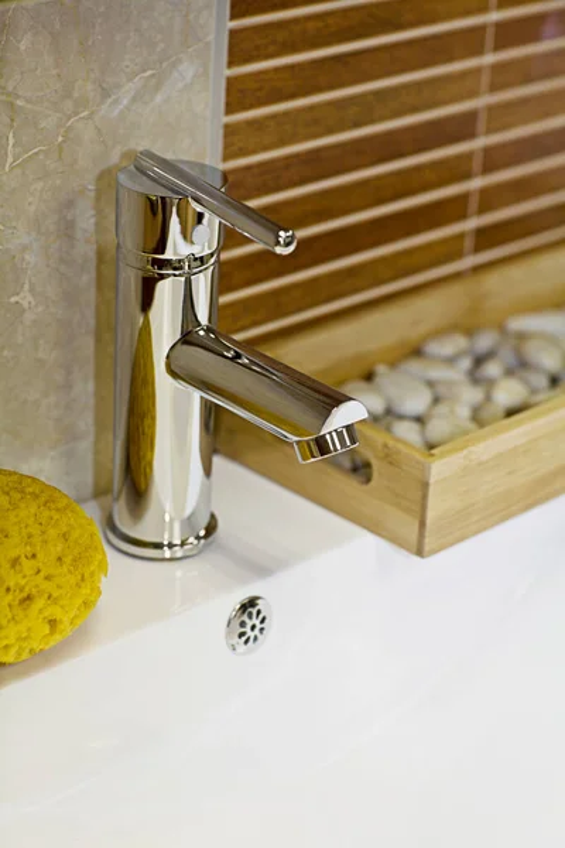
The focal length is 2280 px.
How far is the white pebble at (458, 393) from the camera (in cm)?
104.3
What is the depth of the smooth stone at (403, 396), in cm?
103.0
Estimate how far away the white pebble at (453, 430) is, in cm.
100.9
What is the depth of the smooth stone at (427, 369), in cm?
105.9
